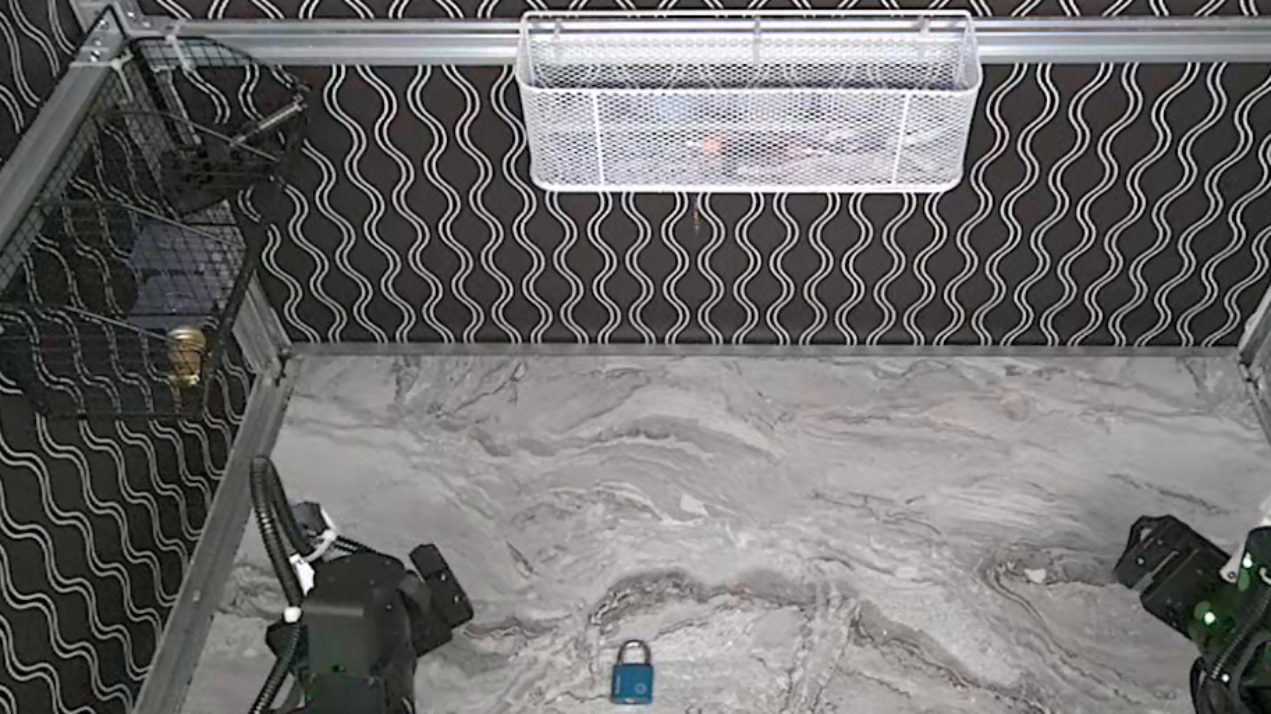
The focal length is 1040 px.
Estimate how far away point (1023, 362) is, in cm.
121.7
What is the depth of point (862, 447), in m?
1.14
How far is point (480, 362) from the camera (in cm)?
121.6
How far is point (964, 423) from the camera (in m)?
1.16
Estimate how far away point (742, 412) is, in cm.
116.8
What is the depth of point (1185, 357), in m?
1.23
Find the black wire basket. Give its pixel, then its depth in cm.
(148, 198), 101.2 cm
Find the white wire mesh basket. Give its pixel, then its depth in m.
(877, 114), 0.959 m
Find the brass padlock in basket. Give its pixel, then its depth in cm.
(185, 341), 82.5 cm
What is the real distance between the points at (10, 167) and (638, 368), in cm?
62.3
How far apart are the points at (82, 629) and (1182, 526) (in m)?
0.92
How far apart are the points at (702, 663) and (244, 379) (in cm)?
67.2
